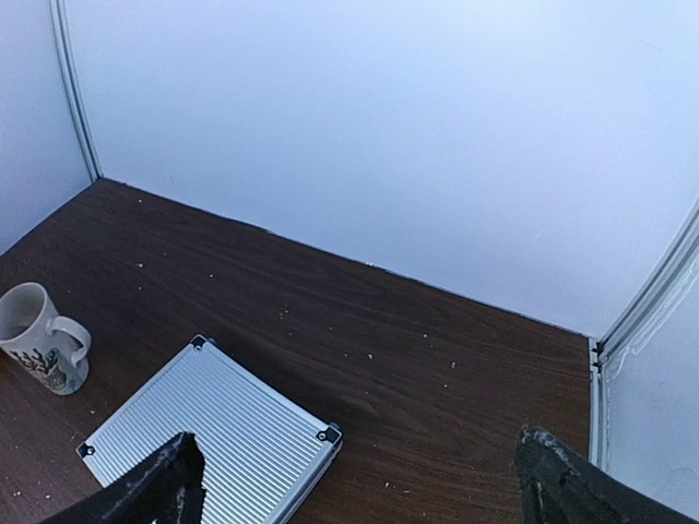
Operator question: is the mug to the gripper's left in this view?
yep
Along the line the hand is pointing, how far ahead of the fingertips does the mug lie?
18.6 cm
